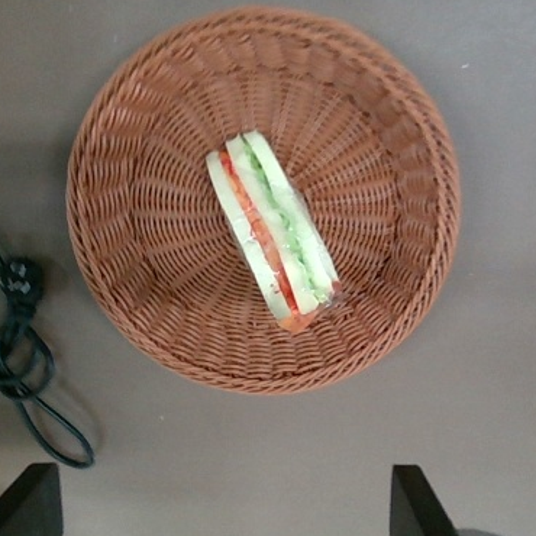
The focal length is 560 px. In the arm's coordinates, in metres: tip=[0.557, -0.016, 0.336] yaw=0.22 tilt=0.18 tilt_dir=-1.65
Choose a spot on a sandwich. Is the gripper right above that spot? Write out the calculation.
Sandwich: pixel (271, 229)
Where the gripper would land: (269, 257)
Gap right in the picture ≈ 0.002 m
Gap up in the picture ≈ 0.016 m
Picture right, in the arm's axes = (cos(yaw), sin(yaw)) = (cos(0.22), sin(0.22)) = (0.976, 0.218)
Picture up, in the arm's axes = (-sin(yaw), cos(yaw)) = (-0.218, 0.976)
Move = gap right × picture right + gap up × picture up = 0.002 × (0.976, 0.218) + 0.016 × (-0.218, 0.976) = (-0.002, 0.016) m
Goal = tip + move = (0.557, -0.016) + (-0.002, 0.016) = (0.555, 0.000) m
Length of the move = √((-0.002)² + 0.016²) = 0.016 m
Lined up (within 0.02 m)? 0.016 < 0.02, so yes
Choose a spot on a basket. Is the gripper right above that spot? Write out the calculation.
Basket: pixel (131, 197)
Where the gripper would land: (269, 257)
Gap right in the picture ≈ -0.117 m
Gap up in the picture ≈ 0.025 m
Picture right, in the arm's axes = (cos(yaw), sin(yaw)) = (cos(0.22), sin(0.22)) = (0.976, 0.218)
Picture up, in the arm's axes = (-sin(yaw), cos(yaw)) = (-0.218, 0.976)
Move = gap right × picture right + gap up × picture up = -0.117 × (0.976, 0.218) + 0.025 × (-0.218, 0.976) = (-0.120, -0.001) m
Goal = tip + move = (0.557, -0.016) + (-0.120, -0.001) = (0.437, -0.017) m
Length of the move = √((-0.120)² + (-0.001)²) = 0.120 m
Lined up (within 0.02 m)? 0.120 ≥ 0.02, so no
